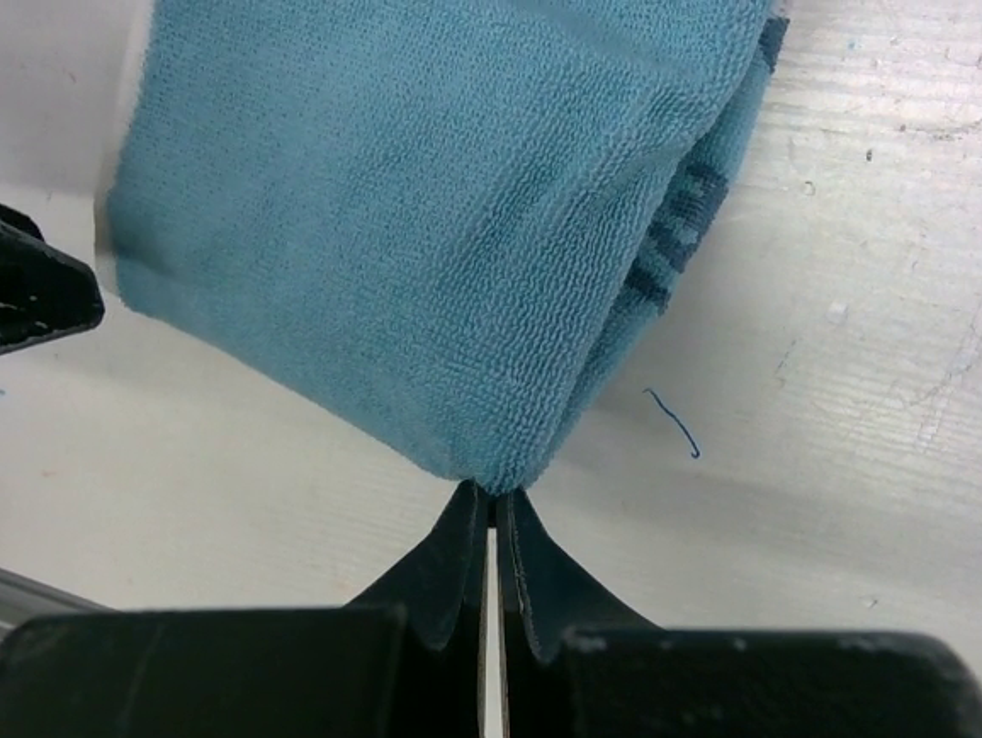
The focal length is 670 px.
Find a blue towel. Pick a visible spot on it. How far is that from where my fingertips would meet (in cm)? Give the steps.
Where the fingertips would meet: pixel (493, 499), depth ≈ 14.9 cm
Blue towel: pixel (430, 208), depth ≈ 13.4 cm
Forward = object depth - fingertip depth = 13.4 - 14.9 = -1.5 cm
Right of the fingertips ≈ -1.2 cm
Down from the fingertips ≈ -6.0 cm
Distance = √(forward² + right² + down²) = √((-1.5)² + (-1.2)² + (-6.0)²) = 6.3 cm
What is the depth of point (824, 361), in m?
0.168
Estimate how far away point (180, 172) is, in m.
0.148
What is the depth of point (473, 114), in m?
0.135
